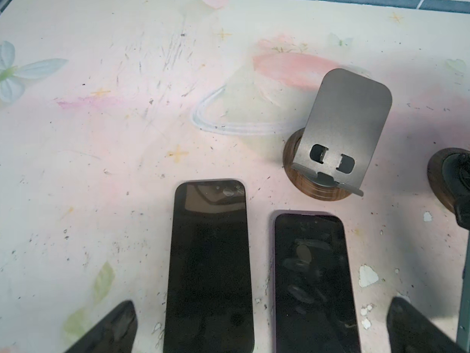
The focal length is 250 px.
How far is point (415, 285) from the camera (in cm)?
24.7
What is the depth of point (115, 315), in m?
0.083
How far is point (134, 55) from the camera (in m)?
0.371
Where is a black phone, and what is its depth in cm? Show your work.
Pixel: (210, 322)
Edges: (168, 275), (250, 272)
Size in pixels = √((250 − 168)² + (275 − 272)²) = 82 px
Physical size ≈ 7.2 cm
Distance from the camera = focal length × physical size ÷ size in pixels = 250 × 7.2 ÷ 82 = 22.0 cm
